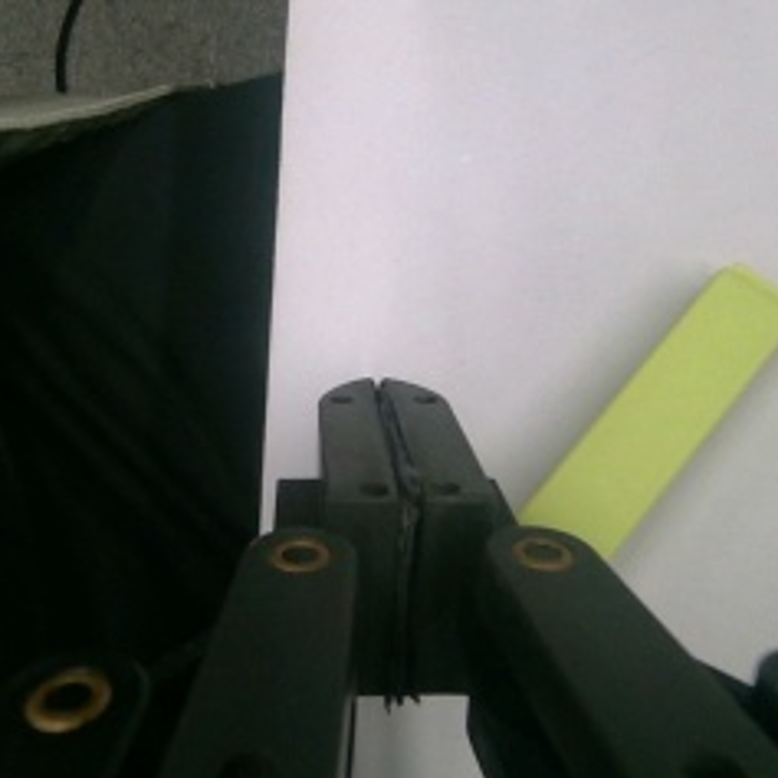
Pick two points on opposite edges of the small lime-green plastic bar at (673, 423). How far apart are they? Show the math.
Physical size ~ 1.3 cm
Edge pixels: (627, 385), (700, 445)
Size in pixels = sqrt((700 - 627)**2 + (445 - 385)**2) = 94 px
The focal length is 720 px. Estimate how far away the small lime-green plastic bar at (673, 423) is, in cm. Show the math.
Distance = focal length * physical size / size in pixels = 720 * 1.3 / 94 = 10.0 cm
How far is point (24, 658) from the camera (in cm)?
17.7
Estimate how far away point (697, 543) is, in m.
0.107
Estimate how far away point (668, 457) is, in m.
0.105
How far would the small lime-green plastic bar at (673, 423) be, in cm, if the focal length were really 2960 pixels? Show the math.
Distance = focal length * physical size / size in pixels = 2960 * 1.3 / 94 = 40.9 cm
